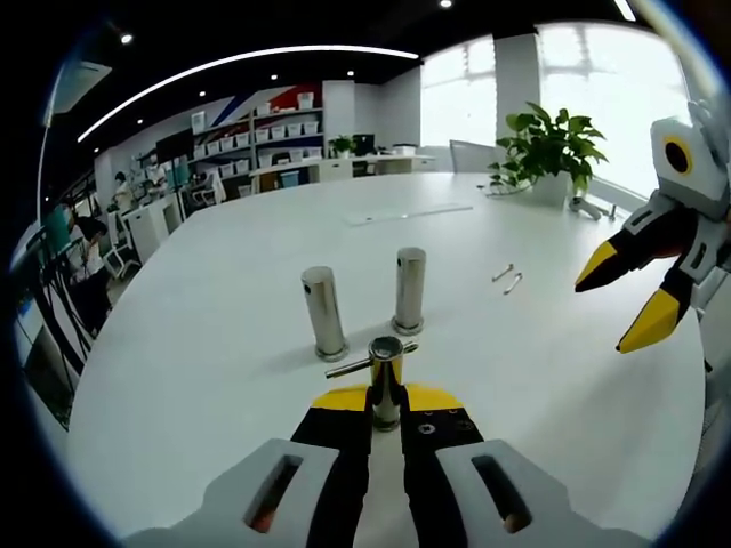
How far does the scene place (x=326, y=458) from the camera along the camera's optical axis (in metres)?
0.052

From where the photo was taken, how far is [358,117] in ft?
14.946

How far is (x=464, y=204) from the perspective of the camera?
53.3 centimetres

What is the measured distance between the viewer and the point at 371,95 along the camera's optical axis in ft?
14.631

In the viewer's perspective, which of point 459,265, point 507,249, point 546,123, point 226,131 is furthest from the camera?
point 226,131

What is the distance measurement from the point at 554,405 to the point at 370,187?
0.742m

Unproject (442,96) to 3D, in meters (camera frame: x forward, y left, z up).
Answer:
(3.013, -1.009, 2.970)

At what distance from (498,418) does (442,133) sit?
415.2 centimetres

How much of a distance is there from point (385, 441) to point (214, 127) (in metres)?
5.598

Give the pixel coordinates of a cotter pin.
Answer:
[351,368]

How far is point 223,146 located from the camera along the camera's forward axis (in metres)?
3.549

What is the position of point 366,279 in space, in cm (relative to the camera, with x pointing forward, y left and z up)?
(25.7, 1.5, 0.0)

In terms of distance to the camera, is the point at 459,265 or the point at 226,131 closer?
the point at 459,265

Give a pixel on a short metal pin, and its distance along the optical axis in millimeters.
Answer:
[386,363], 91 millimeters

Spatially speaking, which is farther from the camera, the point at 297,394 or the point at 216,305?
the point at 216,305

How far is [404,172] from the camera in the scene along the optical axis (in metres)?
3.085

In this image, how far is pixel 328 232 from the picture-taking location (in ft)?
1.254

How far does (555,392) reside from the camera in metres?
0.122

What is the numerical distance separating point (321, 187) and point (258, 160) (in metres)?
4.445
